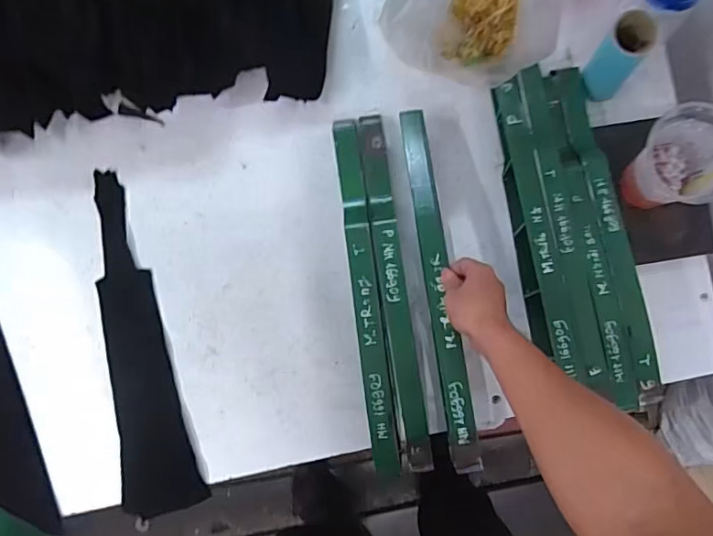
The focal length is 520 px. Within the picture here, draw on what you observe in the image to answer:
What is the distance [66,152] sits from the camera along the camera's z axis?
0.793 meters

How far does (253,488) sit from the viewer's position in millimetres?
1324

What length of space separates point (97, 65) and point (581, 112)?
60.9 cm

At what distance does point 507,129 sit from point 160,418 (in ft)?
2.015

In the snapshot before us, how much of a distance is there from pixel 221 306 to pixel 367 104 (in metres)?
0.350

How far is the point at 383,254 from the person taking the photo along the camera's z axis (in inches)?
26.60

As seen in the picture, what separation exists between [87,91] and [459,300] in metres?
0.530

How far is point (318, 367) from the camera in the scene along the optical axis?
0.739 m

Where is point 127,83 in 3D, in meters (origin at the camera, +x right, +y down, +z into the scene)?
(-0.265, -0.213, 0.696)

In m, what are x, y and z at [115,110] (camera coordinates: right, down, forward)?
(-0.320, -0.207, 0.794)

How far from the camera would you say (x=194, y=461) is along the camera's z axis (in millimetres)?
739

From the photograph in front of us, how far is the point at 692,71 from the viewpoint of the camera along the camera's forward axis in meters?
0.800

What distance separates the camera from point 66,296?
2.567 ft

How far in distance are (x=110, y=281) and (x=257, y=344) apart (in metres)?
0.221

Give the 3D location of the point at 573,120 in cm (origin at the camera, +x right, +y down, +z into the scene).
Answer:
(29.8, -19.9, 69.9)

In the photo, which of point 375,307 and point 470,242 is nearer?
point 375,307

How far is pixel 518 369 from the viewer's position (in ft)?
1.527

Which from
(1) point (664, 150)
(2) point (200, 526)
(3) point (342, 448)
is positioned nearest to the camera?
(1) point (664, 150)

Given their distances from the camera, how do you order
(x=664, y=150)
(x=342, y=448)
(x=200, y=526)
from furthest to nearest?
(x=200, y=526)
(x=342, y=448)
(x=664, y=150)

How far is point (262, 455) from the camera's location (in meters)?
0.726

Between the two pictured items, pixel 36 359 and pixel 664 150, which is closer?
pixel 664 150

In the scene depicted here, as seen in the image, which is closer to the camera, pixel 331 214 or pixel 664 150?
pixel 664 150

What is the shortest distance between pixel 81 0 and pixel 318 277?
0.399 m
